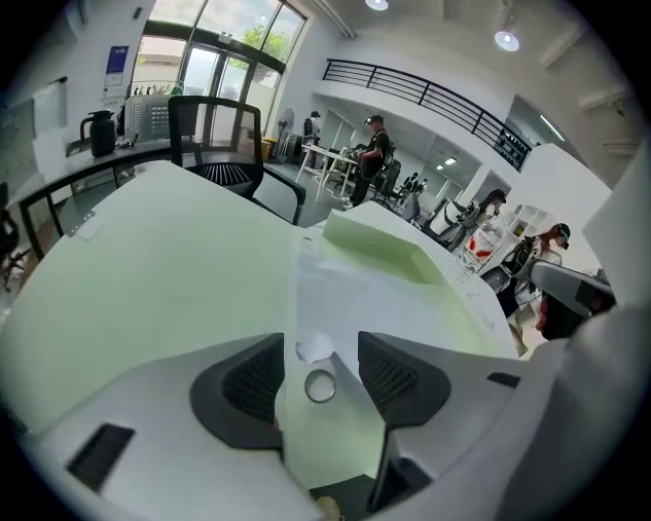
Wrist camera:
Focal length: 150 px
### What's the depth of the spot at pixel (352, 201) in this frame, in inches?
115.0 inches.

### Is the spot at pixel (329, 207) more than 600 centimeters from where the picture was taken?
No.

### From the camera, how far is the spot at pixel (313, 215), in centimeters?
231.5 centimeters.

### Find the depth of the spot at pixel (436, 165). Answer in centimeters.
492.3 centimeters.

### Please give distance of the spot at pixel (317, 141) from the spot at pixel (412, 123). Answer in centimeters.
303.2 centimeters.

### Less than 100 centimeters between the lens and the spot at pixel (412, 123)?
No.

